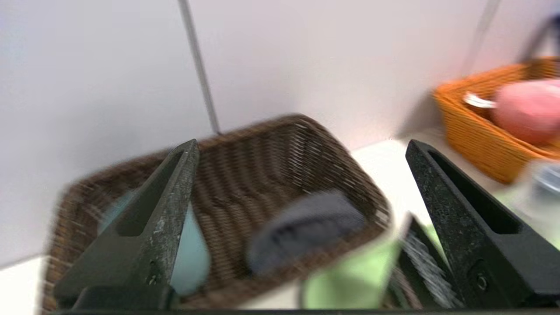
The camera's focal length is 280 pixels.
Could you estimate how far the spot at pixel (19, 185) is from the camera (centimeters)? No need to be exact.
Approximately 30 cm
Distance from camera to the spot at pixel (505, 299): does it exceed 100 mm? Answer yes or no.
No
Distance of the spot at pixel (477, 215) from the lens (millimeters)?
Approximately 79 mm
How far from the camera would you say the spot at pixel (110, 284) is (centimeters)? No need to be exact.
Approximately 6 cm
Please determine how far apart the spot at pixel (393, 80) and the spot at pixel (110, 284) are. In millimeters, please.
Approximately 433 mm
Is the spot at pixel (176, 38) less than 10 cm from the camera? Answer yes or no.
No
